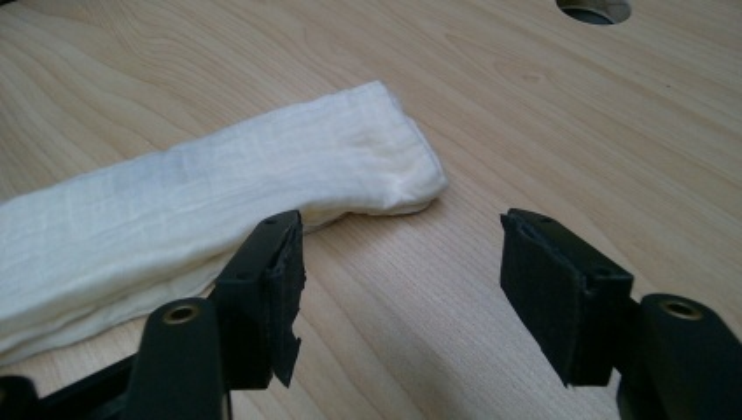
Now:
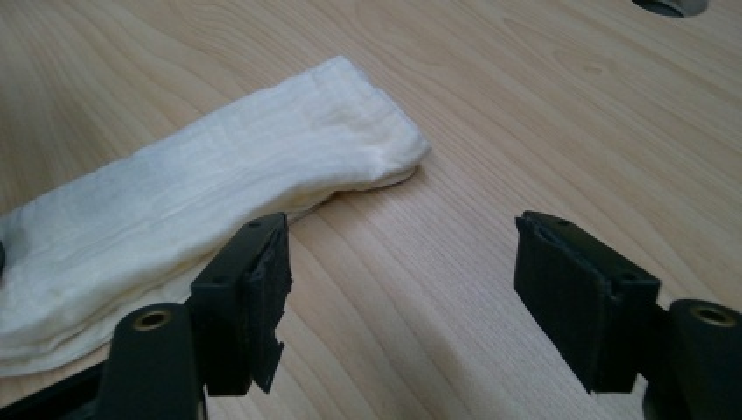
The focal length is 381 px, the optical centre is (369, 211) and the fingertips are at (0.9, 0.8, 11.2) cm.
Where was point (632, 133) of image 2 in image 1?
[569, 135]
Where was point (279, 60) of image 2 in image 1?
[230, 88]
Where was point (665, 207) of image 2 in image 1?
[603, 203]
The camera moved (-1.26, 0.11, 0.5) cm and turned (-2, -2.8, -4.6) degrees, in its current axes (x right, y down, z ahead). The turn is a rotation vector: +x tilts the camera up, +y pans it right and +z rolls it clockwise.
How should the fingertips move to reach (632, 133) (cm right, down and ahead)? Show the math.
Same point in image 1: (569, 135)
Lens distortion: small
With the camera's turn undone = (569, 135) rotated by (2, 2.8, 4.6) degrees = (601, 136)
Parallax in x = 601 - 632 = -31 px
Pixels from centre = 601 - 369 = 232 px
Depth = (focal length × move right - pixels from centre × move ahead) / parallax = (381 × (-1.26) - 232 × 0.5) / (-31) = (-480.06 - 116) / (-31) = -596.06 / (-31) = 19.2 cm
Right of the camera = (x - centre x) × depth / focal length = (632 - 369) × 19.2 / 381 = 13.3 cm
Down from the camera = (y - centre y) × depth / focal length = (133 - 211) × 19.2 / 381 = -3.9 cm
Offset = (right, down, depth) - fingertips = (13.3, -3.9, 19.2) - (0.9, 0.8, 11.2) = (12.4, -4.7, 8.0) cm
Between the fingers? no
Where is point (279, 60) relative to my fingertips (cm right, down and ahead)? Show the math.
Same point in image 1: (230, 88)
Lens distortion: small
With the camera's turn undone = (230, 88) rotated by (2, 2.8, 4.6) degrees = (260, 65)
Parallax in x = 260 - 279 = -19 px
Pixels from centre = 260 - 369 = -109 px
Depth = (focal length × move right - pixels from centre × move ahead) / parallax = (381 × (-1.26) - (-109) × 0.5) / (-19) = (-480.06 - (-54.5)) / (-19) = -425.56 / (-19) = 22.4 cm
Right of the camera = (x - centre x) × depth / focal length = (279 - 369) × 22.4 / 381 = -5.3 cm
Down from the camera = (y - centre y) × depth / focal length = (60 - 211) × 22.4 / 381 = -8.9 cm
Offset = (right, down, depth) - fingertips = (-5.3, -8.9, 22.4) - (0.9, 0.8, 11.2) = (-6.2, -9.7, 11.2) cm
Between the fingers? no
